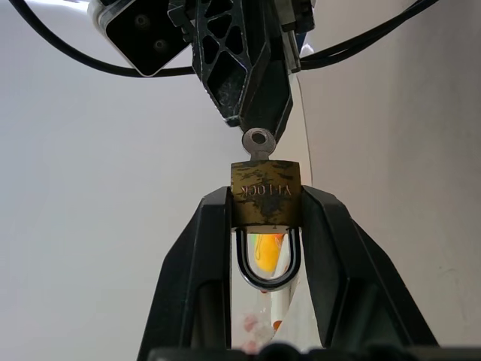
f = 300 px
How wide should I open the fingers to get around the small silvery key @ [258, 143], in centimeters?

1.2 centimeters.

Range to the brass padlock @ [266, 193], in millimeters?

92 millimeters.

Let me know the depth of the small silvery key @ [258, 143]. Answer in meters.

0.105 meters.

